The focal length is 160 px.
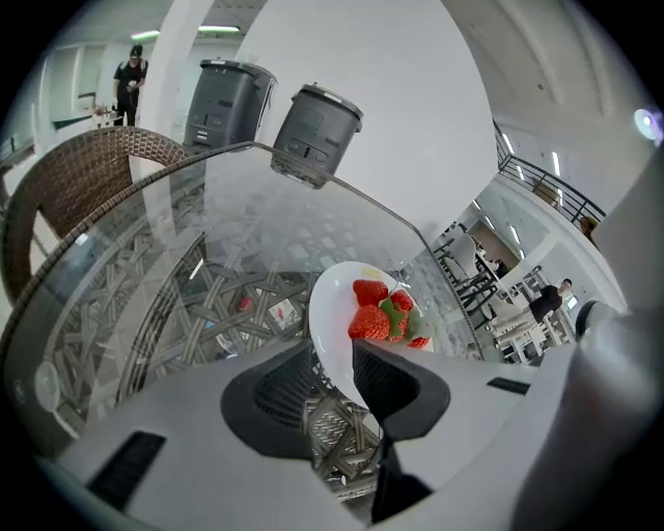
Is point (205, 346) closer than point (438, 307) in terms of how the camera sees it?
Yes

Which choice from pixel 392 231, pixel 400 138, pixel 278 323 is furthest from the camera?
pixel 400 138

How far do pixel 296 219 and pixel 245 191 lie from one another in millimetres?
86

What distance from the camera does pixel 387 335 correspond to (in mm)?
131

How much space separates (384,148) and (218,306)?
2198 millimetres

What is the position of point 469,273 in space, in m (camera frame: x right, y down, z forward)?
(1.369, 0.095, 1.284)

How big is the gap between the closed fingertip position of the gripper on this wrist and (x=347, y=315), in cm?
3.7

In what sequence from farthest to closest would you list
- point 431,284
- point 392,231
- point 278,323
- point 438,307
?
point 392,231 → point 431,284 → point 438,307 → point 278,323

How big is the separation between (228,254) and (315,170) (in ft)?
1.270

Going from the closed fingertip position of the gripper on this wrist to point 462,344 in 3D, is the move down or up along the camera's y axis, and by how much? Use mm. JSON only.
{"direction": "down", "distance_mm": 85}

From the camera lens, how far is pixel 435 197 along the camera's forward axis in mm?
2118

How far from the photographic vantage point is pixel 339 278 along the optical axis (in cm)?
17.3

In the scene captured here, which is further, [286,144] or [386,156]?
[386,156]

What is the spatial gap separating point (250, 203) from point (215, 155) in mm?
163

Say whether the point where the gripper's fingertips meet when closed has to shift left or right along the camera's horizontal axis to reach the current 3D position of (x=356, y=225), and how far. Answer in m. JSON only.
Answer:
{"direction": "right", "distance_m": 0.037}

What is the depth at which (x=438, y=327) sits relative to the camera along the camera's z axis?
0.680 ft

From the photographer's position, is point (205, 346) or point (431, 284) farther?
point (431, 284)

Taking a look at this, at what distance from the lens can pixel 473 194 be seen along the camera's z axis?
2058 mm

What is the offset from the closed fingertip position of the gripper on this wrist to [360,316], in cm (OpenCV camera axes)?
(1.7, -0.4, 2.9)

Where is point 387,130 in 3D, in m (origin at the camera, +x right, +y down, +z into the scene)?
(0.631, -1.556, 1.440)

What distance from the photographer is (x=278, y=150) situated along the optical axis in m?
0.375

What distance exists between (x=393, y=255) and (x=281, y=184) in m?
0.251

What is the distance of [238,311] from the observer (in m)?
0.102

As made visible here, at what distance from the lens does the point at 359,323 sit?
13.5 cm

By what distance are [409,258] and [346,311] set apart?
24.2 cm

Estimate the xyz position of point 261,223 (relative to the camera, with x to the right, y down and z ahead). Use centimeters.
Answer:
(-8.4, -4.8, 17.2)

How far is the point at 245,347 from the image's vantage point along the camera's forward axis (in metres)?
0.088
